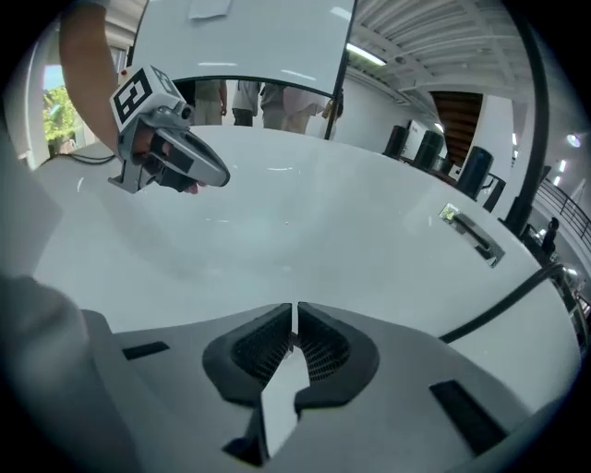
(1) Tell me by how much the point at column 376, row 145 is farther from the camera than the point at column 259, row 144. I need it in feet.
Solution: 10.0
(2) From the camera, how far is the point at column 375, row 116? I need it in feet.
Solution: 10.1
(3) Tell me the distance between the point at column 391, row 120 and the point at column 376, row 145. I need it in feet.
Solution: 3.2
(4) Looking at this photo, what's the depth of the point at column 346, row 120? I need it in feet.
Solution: 10.5
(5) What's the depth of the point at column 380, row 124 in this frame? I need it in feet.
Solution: 10.5
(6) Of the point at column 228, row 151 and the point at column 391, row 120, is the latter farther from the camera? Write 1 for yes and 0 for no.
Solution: 1
